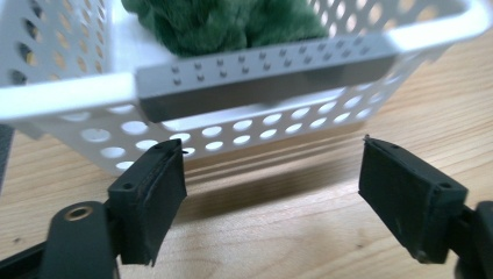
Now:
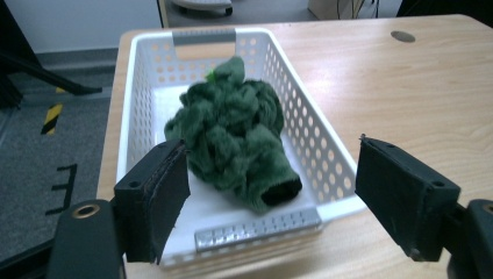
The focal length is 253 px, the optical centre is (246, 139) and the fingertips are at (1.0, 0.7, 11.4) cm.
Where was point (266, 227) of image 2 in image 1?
[290, 60]
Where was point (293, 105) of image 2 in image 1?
out of view
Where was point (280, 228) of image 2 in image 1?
[317, 64]
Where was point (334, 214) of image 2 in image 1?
[426, 41]
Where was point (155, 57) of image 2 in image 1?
out of view
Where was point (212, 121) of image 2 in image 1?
out of view
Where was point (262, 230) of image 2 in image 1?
[280, 68]
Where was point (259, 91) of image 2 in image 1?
out of view
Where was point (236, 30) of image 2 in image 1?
out of view
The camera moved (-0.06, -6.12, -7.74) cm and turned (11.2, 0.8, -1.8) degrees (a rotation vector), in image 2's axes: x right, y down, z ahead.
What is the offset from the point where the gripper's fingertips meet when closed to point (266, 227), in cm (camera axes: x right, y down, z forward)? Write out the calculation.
Match in image 1: (290, 60)
Lens distortion: small
Corrected for the turn = (290, 60) rotated by (-11.2, -0.8, 1.8) degrees = (286, 113)
Disparity in y = 113 - 227 = -114 px
Pixels from centre = 113 - 139 = -26 px
Depth = (focal length × move down - pixels from centre × move ahead) / disparity = (253 × (-6.12) - (-26) × (-7.74)) / (-114) = (-1548.36 - 201.24) / (-114) = -1749.6 / (-114) = 15.3 cm
Right of the camera = (x - centre x) × depth / focal length = (266 - 246) × 15.3 / 253 = 1.2 cm
Down from the camera = (y - centre y) × depth / focal length = (227 - 139) × 15.3 / 253 = 5.3 cm
From the fingertips = (right, down, depth) - fingertips = (1.2, 5.3, 15.3) - (1.0, 0.7, 11.4) = (0.2, 4.6, 3.9) cm
Between the fingers? no
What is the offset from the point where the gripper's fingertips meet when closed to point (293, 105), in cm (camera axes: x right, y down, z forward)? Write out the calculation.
Match in image 1: out of view, so can't triangulate
Estimated depth ≈ 27.4 cm
Right of the camera = (x - centre x) × depth / focal length = (293 - 246) × 27.4 / 253 = 5.1 cm
Down from the camera = (y - centre y) × depth / focal length = (105 - 139) × 27.4 / 253 = -3.7 cm
From the fingertips = (right, down, depth) - fingertips = (5.1, -3.7, 27.4) - (1.0, 0.7, 11.4) = (4.1, -4.4, 16.0) cm
Between the fingers? no
